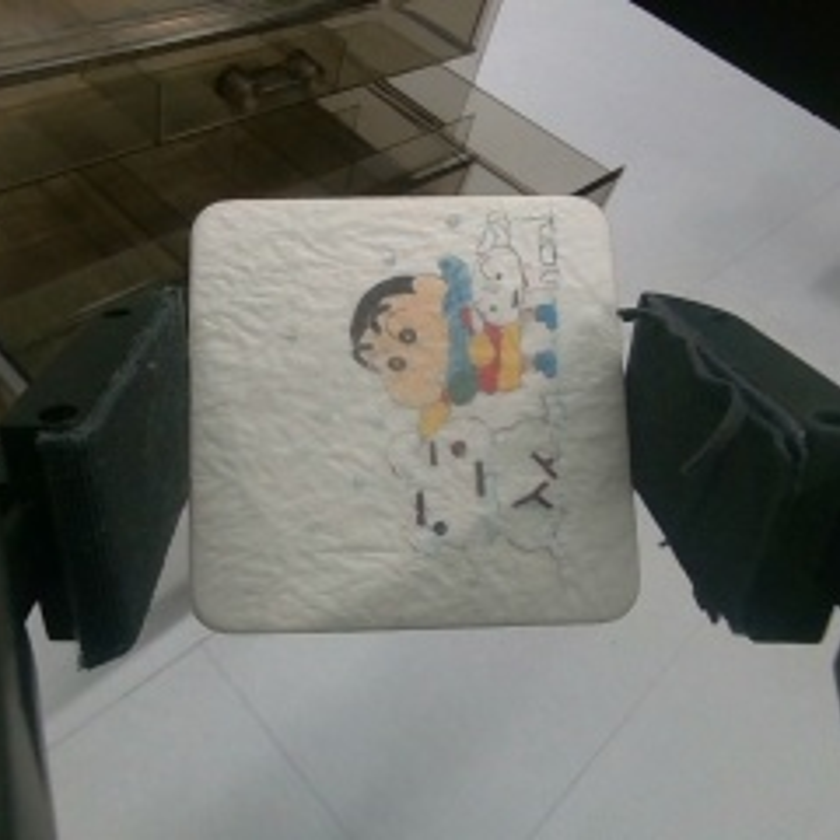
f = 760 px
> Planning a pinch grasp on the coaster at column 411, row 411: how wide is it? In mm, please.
61 mm
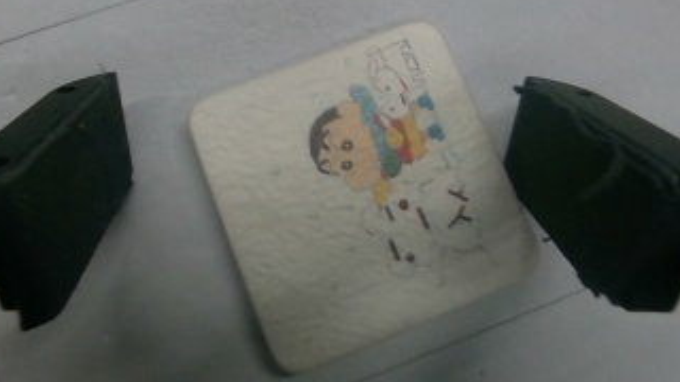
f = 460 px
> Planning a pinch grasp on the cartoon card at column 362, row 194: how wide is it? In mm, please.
58 mm
